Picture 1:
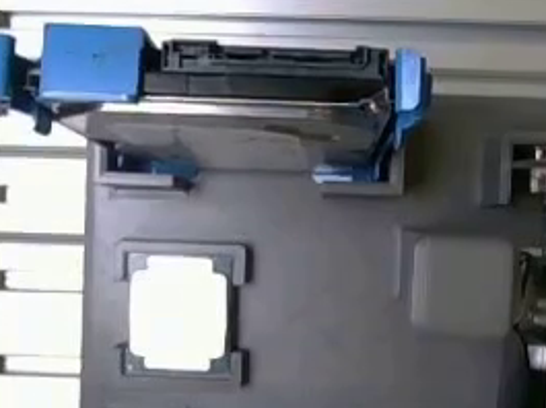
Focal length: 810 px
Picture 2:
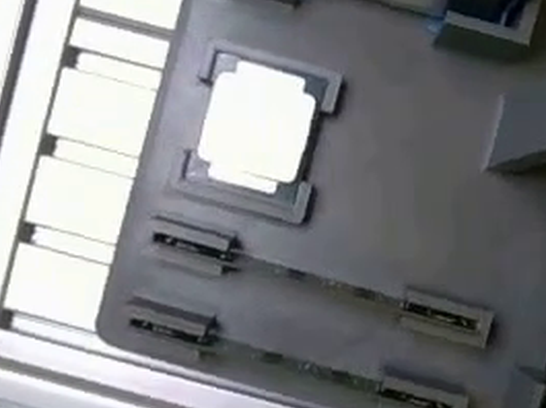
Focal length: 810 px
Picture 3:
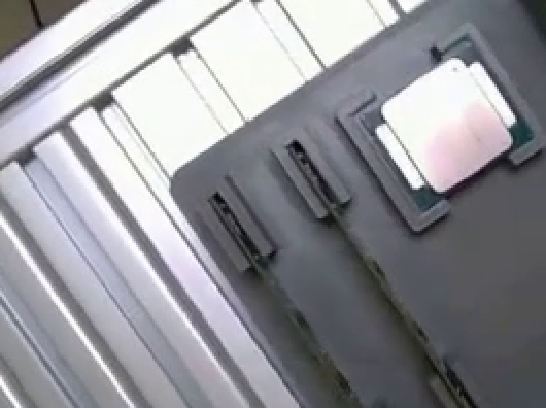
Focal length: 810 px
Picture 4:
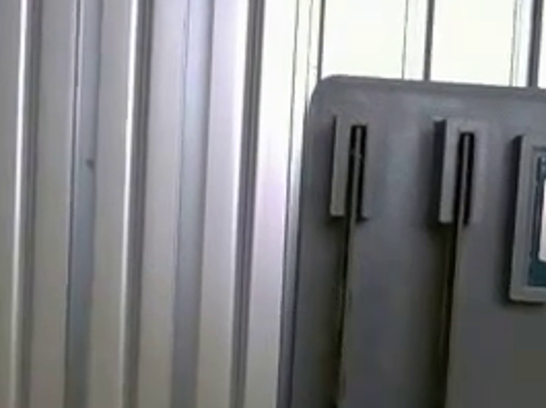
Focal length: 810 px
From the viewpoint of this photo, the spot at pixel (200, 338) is three hundred millimetres away.
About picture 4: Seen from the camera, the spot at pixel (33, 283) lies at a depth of three hundred two millimetres.
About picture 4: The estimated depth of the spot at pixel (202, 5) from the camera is three hundred four millimetres.
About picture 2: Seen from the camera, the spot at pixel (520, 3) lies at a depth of three hundred six millimetres.
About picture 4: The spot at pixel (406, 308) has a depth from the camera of two hundred eighty-eight millimetres.
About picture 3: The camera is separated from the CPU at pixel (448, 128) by three hundred fifteen millimetres.
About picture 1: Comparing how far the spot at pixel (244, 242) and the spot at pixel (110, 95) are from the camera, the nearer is the spot at pixel (110, 95).
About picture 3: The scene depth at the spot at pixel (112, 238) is three hundred forty-four millimetres.
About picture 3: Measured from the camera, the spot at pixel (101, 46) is three hundred fifty-one millimetres away.
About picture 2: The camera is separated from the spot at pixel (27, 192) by three hundred sixty-four millimetres.
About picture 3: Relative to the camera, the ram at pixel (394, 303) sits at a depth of three hundred twenty-four millimetres.
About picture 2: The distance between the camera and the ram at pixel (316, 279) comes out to three hundred forty-two millimetres.
